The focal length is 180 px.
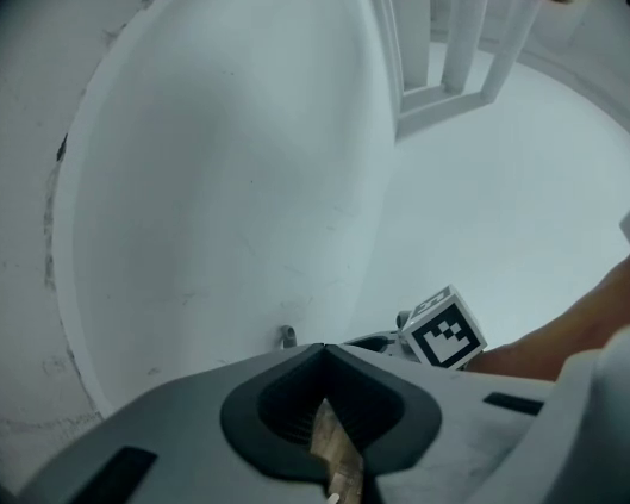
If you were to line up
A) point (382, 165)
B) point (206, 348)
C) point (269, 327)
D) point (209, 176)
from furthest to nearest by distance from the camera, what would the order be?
1. point (382, 165)
2. point (269, 327)
3. point (206, 348)
4. point (209, 176)

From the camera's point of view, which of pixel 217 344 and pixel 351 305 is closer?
pixel 217 344

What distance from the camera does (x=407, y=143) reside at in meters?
0.799

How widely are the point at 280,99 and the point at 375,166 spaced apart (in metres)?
0.474

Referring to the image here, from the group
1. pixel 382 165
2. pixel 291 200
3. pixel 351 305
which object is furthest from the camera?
pixel 351 305

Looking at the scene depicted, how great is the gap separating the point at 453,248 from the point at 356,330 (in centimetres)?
63.7

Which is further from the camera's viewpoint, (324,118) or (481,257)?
(481,257)

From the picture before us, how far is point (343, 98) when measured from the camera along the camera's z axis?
23.5 cm

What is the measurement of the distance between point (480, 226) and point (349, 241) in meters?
0.718

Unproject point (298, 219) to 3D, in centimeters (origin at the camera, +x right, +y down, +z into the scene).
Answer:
(-2.1, -4.0, 22.3)

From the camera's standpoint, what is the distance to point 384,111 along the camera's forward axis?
48.2cm

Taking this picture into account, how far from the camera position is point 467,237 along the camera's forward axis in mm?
682

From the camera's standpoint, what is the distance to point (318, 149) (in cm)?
21.9

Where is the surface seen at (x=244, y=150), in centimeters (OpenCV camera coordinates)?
(-5.5, -7.9, 12.6)

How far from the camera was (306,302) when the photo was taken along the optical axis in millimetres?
311

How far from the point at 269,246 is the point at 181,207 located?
98 mm

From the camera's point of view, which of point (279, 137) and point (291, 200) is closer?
point (279, 137)

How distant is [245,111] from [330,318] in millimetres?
496

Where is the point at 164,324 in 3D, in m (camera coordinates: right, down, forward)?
(-0.103, 0.049, 0.099)

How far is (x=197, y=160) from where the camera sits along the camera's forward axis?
9.7 centimetres

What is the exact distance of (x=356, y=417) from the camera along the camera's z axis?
0.064 metres

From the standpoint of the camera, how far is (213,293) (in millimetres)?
135

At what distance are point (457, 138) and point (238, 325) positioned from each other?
3.860ft
